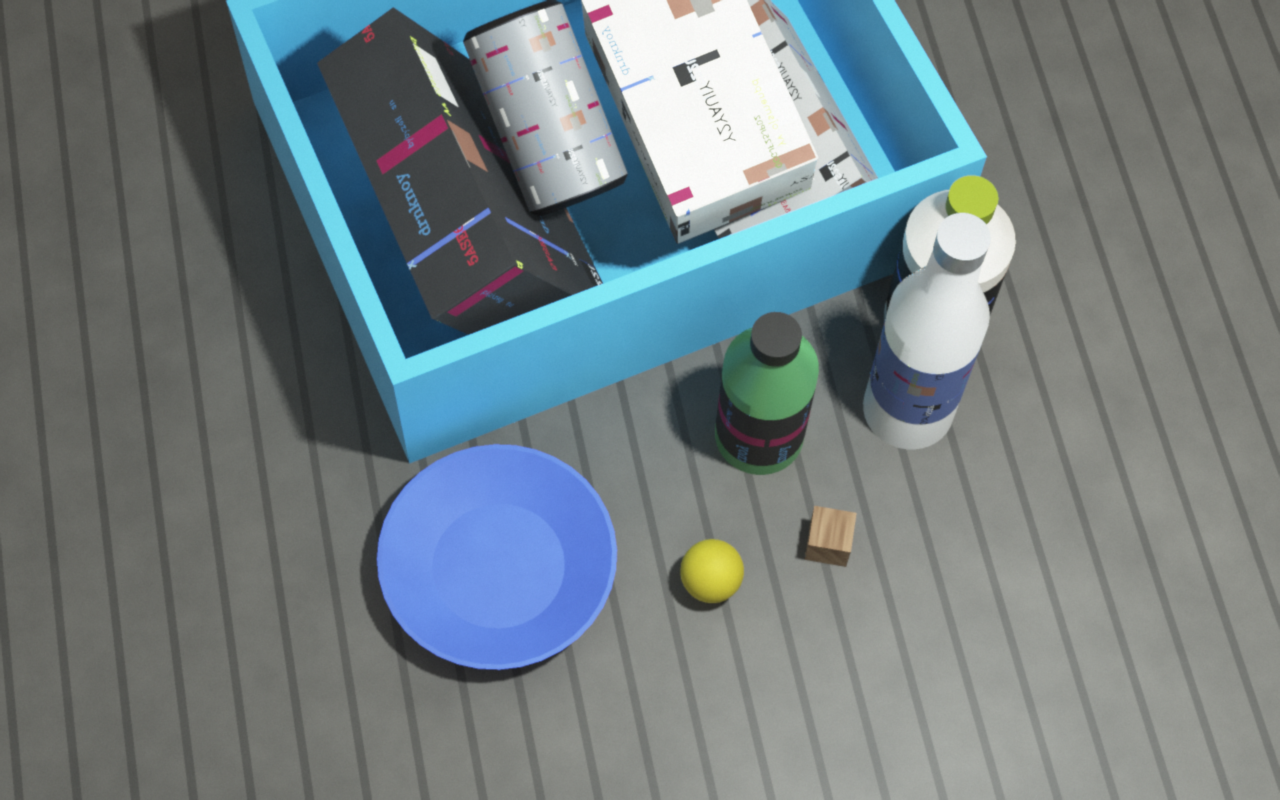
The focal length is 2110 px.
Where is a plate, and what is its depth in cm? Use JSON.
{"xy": [497, 556], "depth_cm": 133.5}
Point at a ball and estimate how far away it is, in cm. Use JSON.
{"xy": [712, 571], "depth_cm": 129.7}
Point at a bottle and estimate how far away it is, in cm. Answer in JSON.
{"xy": [766, 395], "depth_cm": 126.8}
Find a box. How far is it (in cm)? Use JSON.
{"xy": [449, 179], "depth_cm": 127.7}
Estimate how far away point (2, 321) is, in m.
1.402
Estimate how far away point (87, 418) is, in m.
1.374
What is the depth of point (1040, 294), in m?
1.425
